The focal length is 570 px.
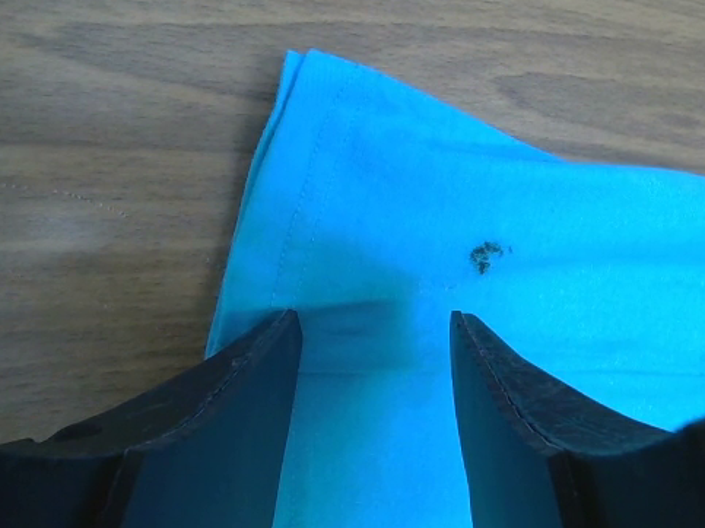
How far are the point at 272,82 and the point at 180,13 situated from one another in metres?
0.026

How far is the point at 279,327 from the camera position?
0.132 m

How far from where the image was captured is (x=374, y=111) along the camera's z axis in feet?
0.501

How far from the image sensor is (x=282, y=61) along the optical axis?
0.491ft

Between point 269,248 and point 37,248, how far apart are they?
5.2 cm

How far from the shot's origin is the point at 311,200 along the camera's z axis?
0.151m

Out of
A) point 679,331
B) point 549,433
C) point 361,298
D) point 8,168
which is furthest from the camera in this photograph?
point 679,331

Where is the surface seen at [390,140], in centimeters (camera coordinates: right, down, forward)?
(1.1, -3.4, 15.5)

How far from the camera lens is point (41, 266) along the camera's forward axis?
0.445ft

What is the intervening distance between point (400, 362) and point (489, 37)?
10.1cm

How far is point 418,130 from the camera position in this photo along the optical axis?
0.516 ft

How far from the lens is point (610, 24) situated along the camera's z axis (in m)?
0.184

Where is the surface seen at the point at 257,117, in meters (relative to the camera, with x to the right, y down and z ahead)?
(-0.024, -0.038, 0.149)

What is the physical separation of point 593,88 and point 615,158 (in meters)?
0.025

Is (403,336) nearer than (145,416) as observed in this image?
No

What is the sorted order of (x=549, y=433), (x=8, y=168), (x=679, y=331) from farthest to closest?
(x=679, y=331) > (x=8, y=168) > (x=549, y=433)

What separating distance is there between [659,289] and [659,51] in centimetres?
8.4

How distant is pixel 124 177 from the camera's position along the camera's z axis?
0.140 m

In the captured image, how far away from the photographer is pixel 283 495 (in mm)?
156

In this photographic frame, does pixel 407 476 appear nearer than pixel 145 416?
No

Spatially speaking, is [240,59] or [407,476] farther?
[407,476]

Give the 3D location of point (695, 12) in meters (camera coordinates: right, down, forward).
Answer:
(0.125, -0.092, 0.196)

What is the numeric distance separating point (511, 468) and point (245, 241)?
95mm
